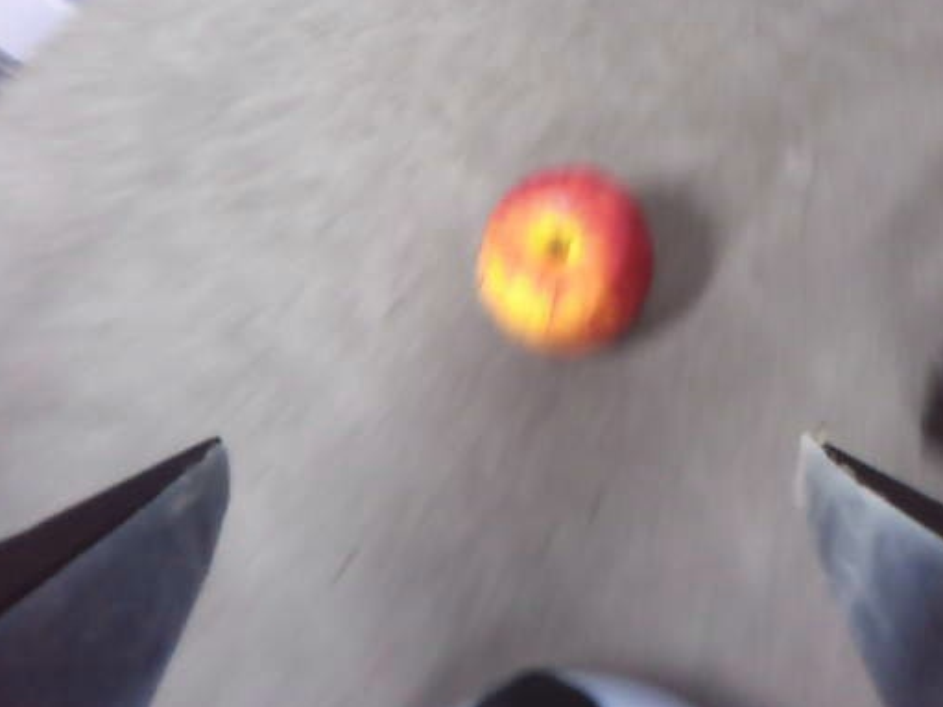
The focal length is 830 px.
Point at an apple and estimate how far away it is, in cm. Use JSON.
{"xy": [567, 261], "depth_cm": 32.3}
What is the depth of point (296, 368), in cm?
42.5
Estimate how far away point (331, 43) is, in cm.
50.5
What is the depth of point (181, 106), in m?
0.54
